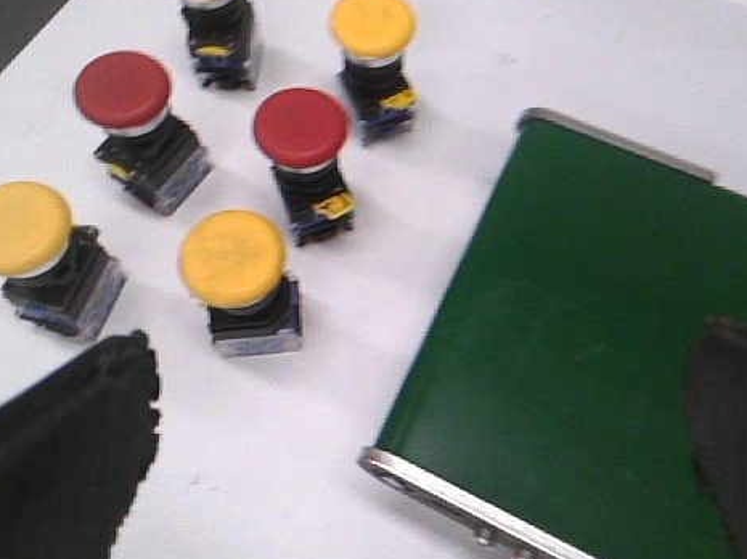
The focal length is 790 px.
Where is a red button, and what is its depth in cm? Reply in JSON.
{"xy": [301, 124], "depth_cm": 31.2}
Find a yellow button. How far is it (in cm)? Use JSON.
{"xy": [15, 227], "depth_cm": 28.3}
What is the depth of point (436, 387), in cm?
26.9
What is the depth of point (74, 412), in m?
0.081
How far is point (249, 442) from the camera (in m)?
0.322
